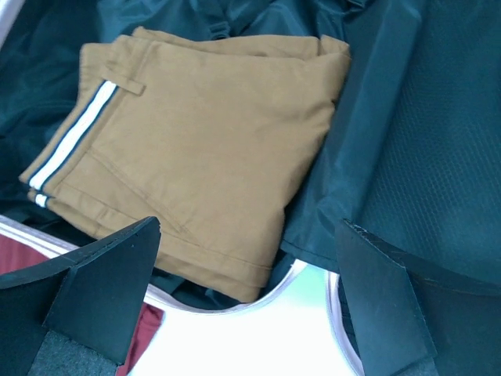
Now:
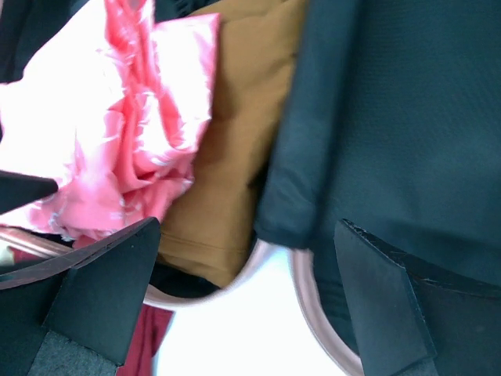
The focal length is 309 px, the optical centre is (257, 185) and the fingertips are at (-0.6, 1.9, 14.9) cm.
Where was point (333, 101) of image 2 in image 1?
[377, 146]
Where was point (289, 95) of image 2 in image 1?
[329, 133]
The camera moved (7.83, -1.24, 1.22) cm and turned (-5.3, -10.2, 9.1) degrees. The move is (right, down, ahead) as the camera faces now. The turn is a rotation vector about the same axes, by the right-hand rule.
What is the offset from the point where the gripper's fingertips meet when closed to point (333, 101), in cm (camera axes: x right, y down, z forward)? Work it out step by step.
Match in image 1: (377, 146)
Lens distortion: small
Corrected for the turn = (377, 146) rotated by (5.3, 10.2, -9.1) degrees = (438, 86)
Disparity in x = 438 - 333 = 105 px
Pixels from centre = 438 - 257 = 181 px
Depth = (focal length * move right - pixels from centre * move ahead) / disparity = (309 * 7.83 - 181 * 1.22) / 105 = (2419.47 - 220.82) / 105 = 2198.65 / 105 = 20.9 cm
Right of the camera = (x - centre x) * depth / focal length = (333 - 257) * 20.9 / 309 = 5.1 cm
Down from the camera = (y - centre y) * depth / focal length = (101 - 185) * 20.9 / 309 = -5.7 cm
From the fingertips = (right, down, depth) - fingertips = (5.1, -5.7, 20.9) - (-0.6, 1.9, 14.9) = (5.7, -7.6, 6.0) cm
Would the fingertips close on that exact spot? no
